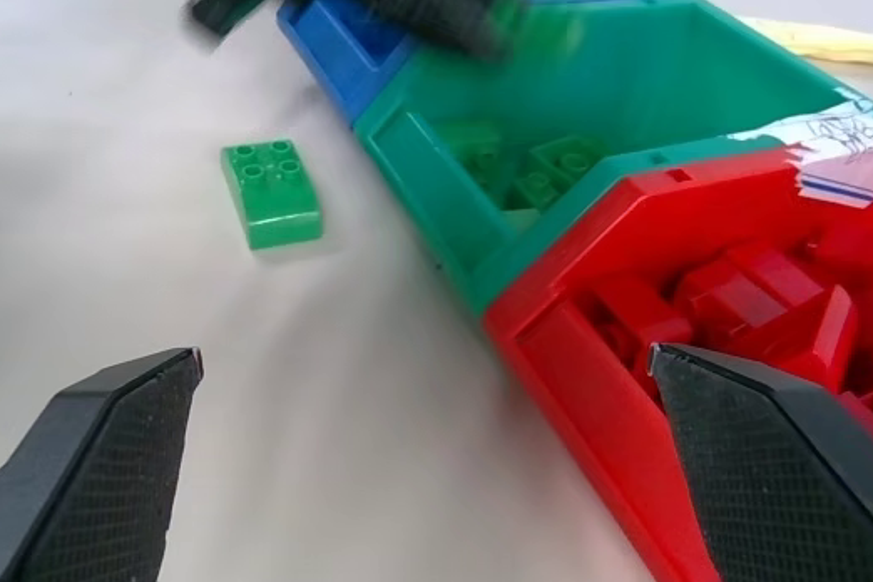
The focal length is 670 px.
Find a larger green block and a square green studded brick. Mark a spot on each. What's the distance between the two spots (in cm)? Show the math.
Larger green block: at (664, 76), depth ≈ 32.6 cm
Square green studded brick: at (266, 176), depth ≈ 29.0 cm
Difference in the image plane ≈ 19.8 cm
Depth difference = 32.6 − 29.0 = 3.6 cm
Total distance = √(difference in the image plane² + depth difference²) = √(19.8² + 3.6²) = 20.1 cm
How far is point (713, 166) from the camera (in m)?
0.217
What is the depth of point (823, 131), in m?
0.242
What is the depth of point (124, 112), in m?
0.338
